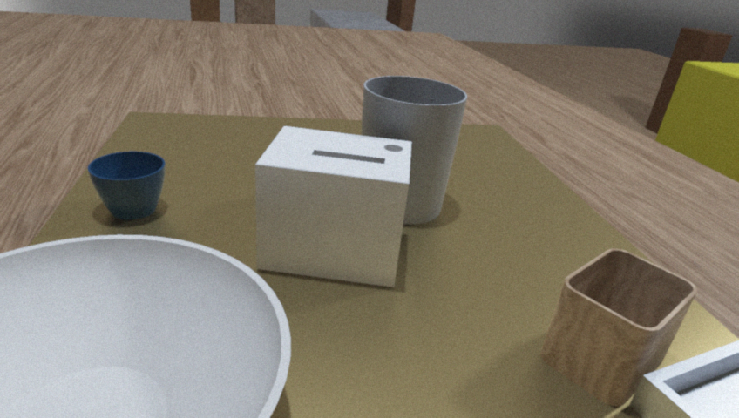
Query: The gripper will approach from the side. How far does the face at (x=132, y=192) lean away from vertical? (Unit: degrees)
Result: 11 degrees.
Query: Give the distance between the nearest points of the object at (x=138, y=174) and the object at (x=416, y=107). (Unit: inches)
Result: 6 in.
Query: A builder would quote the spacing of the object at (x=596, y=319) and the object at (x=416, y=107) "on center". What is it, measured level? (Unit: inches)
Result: 8 in.
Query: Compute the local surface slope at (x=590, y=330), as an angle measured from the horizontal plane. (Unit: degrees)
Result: 90 degrees.
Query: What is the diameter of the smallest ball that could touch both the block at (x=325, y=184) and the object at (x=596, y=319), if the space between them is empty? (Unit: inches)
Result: 4 in.
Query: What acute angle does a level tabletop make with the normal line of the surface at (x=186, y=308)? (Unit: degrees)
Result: 53 degrees.
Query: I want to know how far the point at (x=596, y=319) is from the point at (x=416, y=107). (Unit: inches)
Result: 7 in.
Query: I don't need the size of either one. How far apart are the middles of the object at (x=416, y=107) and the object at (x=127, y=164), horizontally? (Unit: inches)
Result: 8 in.
